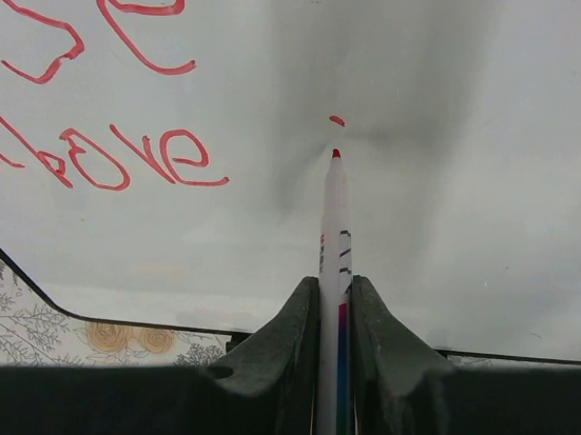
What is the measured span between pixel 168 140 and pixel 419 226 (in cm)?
12.2

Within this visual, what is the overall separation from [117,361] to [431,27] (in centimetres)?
35.4

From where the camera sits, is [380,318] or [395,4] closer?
[380,318]

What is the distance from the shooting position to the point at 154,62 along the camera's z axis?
171 mm

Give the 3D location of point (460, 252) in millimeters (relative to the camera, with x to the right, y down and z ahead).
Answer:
(89, 18, 231)

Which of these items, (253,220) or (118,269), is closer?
(253,220)

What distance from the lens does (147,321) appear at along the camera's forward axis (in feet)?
1.16

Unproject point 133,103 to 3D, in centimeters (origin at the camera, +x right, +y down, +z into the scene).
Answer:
(-6.1, -4.5, 18.8)

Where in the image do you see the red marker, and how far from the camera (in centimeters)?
(335, 215), 15.1 centimeters

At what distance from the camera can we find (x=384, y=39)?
0.15 m

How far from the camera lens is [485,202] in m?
0.20

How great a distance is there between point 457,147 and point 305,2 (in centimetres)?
8.1

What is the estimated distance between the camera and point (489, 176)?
18.7 cm

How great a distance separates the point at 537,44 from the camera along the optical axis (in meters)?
0.14

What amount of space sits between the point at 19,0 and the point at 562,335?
1.093 ft

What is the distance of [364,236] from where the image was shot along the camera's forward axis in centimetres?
23.2

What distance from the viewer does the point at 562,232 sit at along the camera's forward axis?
206mm

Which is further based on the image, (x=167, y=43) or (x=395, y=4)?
(x=167, y=43)
